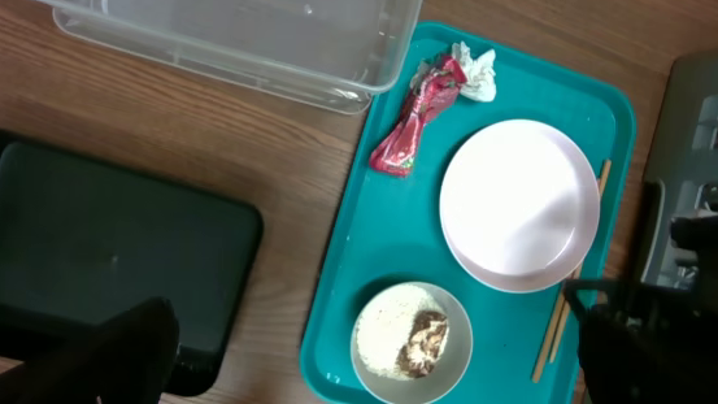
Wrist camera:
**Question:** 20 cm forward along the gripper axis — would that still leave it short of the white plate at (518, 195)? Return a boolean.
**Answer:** True

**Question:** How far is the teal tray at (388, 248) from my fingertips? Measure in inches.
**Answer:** 14.2 in

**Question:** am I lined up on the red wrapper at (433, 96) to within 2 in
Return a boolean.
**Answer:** False

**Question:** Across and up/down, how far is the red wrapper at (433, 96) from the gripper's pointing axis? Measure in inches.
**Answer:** 2.1 in to the right / 1.8 in down

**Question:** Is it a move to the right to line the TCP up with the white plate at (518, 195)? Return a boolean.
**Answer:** True

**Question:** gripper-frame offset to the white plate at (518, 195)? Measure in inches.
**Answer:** 6.1 in to the right / 6.3 in down / 13.6 in forward

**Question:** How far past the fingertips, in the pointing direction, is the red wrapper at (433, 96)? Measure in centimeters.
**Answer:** 34.3 cm

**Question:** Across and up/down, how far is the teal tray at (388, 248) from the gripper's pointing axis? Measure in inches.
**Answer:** 0.4 in to the right / 7.9 in down

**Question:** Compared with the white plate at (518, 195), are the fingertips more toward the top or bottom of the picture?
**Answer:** Bottom

